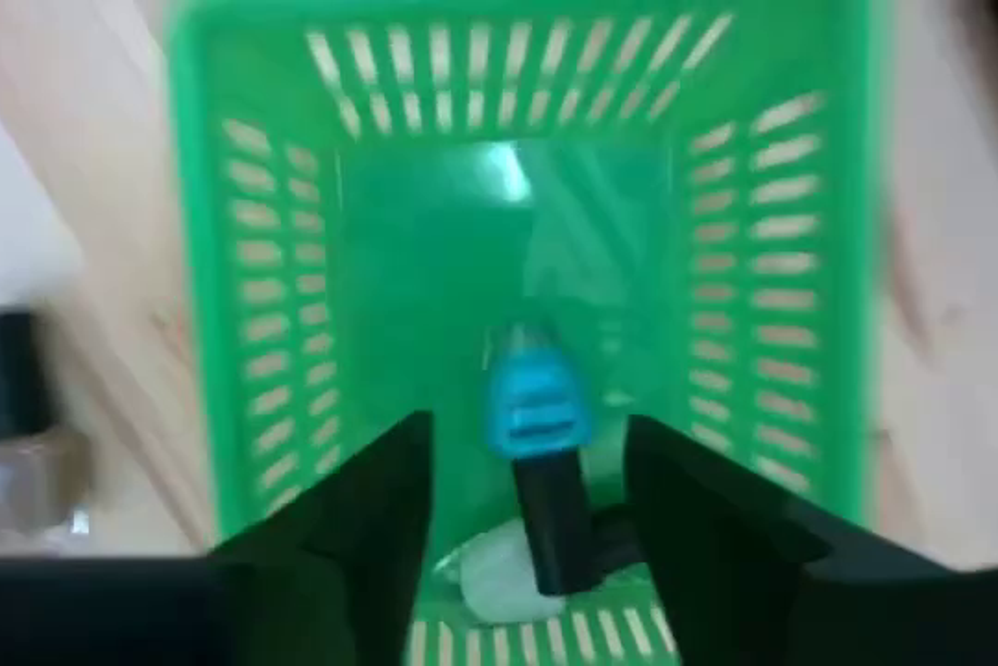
Prompt: Straight-line distance, gripper fingertips to the green slotted plastic basket at <252, 278>?
Response: I estimate 59 mm.

